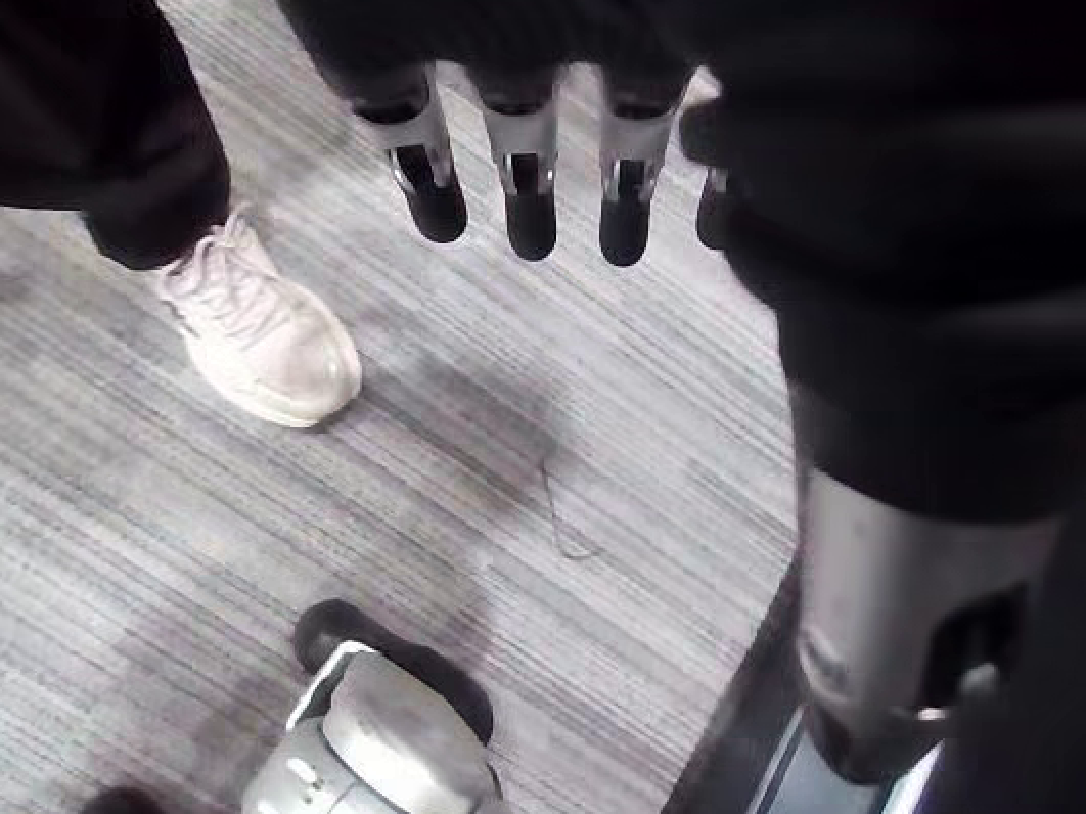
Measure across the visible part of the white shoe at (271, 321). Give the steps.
True size ≈ 10.7 cm
Opposite edges: (203, 374), (309, 292)
Size in the image = sqrt((309 - 203)^2 + (374 - 292)^2) = 134 px
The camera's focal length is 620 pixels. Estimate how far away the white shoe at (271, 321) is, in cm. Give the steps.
Depth = focal length * true size / size in the image = 620 * 10.7 / 134 = 49.5 cm
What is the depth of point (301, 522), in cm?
52.2
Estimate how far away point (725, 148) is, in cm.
7.0
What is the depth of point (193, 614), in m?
0.49
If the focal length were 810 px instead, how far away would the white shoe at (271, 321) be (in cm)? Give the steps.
Depth = focal length * true size / size in the image = 810 * 10.7 / 134 = 64.7 cm
